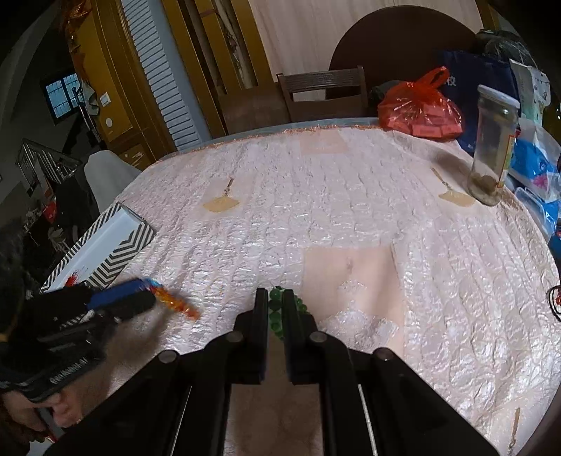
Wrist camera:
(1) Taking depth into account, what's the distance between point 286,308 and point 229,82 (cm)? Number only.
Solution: 116.4
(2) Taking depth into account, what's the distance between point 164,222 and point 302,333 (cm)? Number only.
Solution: 35.6
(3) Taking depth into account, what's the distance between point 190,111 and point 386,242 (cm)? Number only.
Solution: 126.3
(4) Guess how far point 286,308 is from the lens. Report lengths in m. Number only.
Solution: 0.101
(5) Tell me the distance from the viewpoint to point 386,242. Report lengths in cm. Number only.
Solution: 21.0
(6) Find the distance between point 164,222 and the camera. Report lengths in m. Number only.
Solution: 0.361
